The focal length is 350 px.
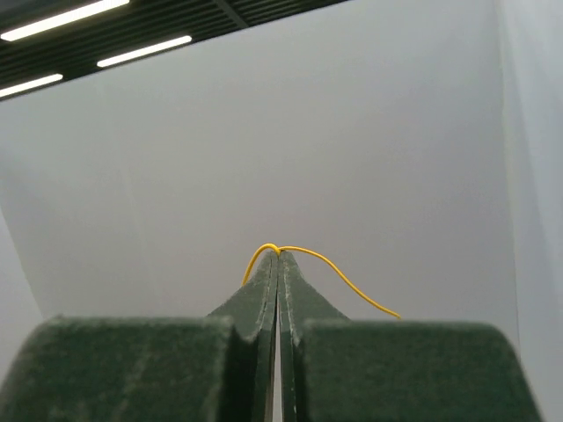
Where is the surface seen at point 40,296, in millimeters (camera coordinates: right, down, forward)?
(-670, 228, 950)

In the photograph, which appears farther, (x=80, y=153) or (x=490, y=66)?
(x=80, y=153)

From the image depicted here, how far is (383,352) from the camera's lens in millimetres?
32

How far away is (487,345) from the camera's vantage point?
0.032 metres

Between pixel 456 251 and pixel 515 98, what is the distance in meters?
0.306

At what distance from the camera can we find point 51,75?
3097 mm

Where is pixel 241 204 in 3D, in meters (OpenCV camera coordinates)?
(-0.090, -0.023, 0.770)

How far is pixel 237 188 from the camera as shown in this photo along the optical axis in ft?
2.503

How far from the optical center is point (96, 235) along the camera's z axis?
0.864 meters

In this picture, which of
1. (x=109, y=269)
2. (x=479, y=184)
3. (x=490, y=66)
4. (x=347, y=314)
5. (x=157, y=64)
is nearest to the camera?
(x=490, y=66)

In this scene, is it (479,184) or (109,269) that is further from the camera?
(109,269)

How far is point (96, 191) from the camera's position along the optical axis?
83.2cm

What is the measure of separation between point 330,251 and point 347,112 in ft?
0.972

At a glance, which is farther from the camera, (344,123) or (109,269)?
(109,269)

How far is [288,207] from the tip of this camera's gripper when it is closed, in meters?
0.605

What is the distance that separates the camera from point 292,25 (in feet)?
2.144

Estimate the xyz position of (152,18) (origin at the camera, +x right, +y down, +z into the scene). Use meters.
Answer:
(-1.041, -1.587, 2.757)

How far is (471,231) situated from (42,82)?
147.04 inches

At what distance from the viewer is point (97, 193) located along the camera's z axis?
833 mm

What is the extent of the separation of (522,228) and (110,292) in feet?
3.123

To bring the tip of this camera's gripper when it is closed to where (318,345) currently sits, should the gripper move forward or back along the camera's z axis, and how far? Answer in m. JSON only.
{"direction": "back", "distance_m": 0.116}

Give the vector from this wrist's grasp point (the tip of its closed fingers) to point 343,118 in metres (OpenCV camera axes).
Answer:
(0.123, -0.210, 0.533)

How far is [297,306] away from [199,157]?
71.6 cm

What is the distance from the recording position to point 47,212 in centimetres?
87.5

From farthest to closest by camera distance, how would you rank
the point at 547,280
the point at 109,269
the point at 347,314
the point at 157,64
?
the point at 109,269
the point at 347,314
the point at 157,64
the point at 547,280

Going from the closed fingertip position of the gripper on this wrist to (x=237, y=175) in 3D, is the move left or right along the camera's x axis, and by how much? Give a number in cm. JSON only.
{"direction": "left", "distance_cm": 9.4}

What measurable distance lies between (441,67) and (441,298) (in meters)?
0.470
